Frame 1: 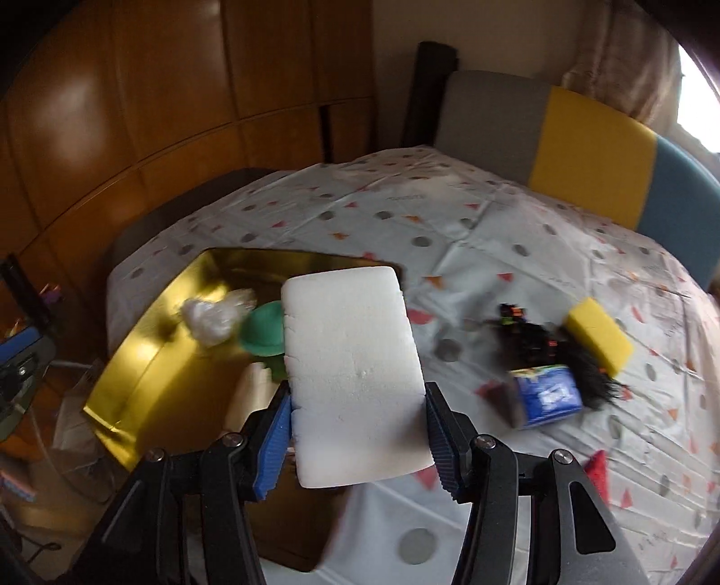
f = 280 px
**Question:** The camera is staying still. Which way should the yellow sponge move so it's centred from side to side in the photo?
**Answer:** left

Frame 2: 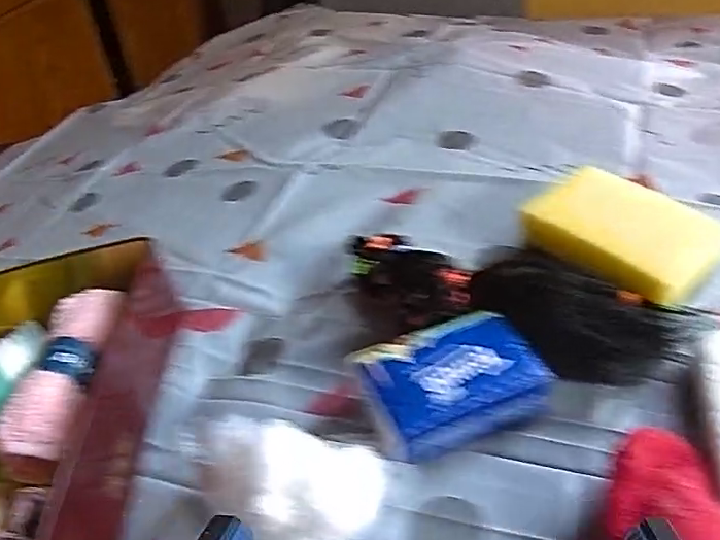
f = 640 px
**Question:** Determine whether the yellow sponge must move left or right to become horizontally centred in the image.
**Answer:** left

